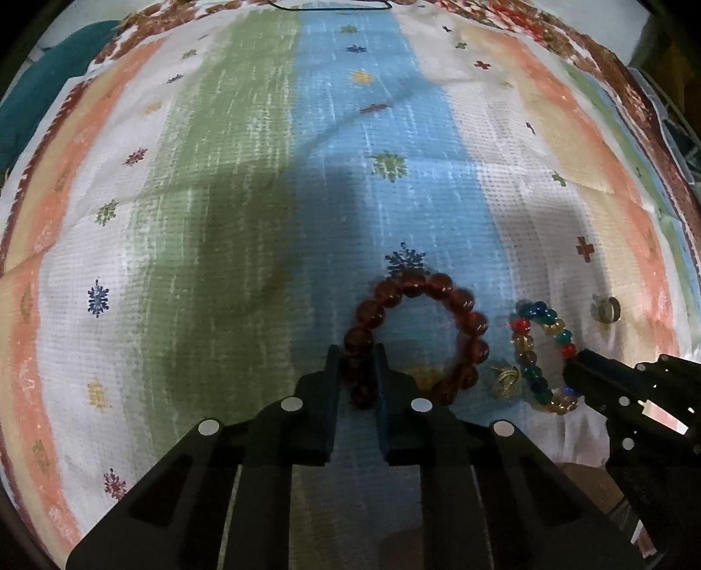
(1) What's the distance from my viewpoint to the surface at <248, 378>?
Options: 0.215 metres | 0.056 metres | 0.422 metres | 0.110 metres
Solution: 0.110 metres
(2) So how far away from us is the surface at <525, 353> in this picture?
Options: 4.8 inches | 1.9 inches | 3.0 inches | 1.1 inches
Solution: 4.8 inches
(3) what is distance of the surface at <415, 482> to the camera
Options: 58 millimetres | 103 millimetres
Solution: 103 millimetres
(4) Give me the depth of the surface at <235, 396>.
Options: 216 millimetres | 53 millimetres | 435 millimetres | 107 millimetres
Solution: 107 millimetres
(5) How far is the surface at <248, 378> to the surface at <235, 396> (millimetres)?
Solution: 11 millimetres
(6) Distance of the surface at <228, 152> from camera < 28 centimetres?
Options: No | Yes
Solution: Yes
